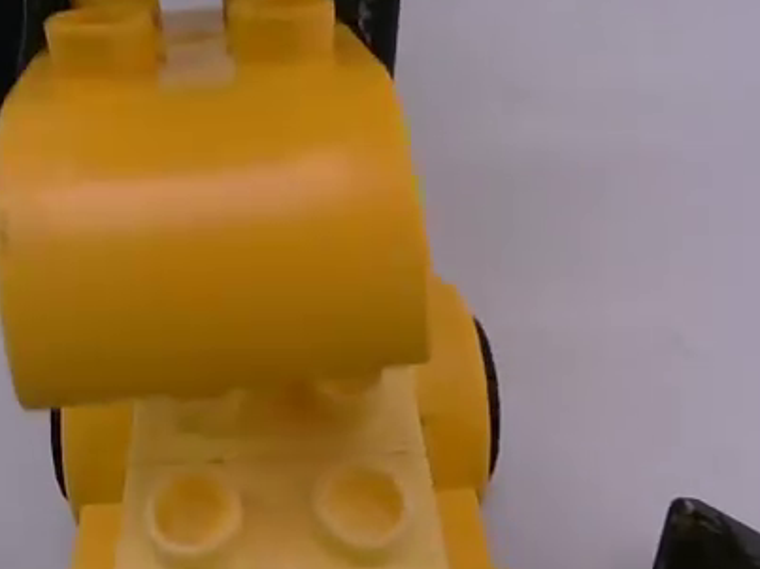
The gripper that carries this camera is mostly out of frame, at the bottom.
What 3D move, in the hand's own frame, puts the fingertips on the yellow curved block located at <208, 228>?
(A) left by 1 cm, down by 5 cm and back by 1 cm (B) left by 1 cm, up by 5 cm and back by 1 cm

(B) left by 1 cm, up by 5 cm and back by 1 cm

As the gripper's camera sees it, which way, up or down, to aim at the yellow assembly?
(A) up (B) down

(A) up

If I'm looking through this camera, how far away is the yellow assembly?
(A) 9 cm (B) 6 cm

(B) 6 cm

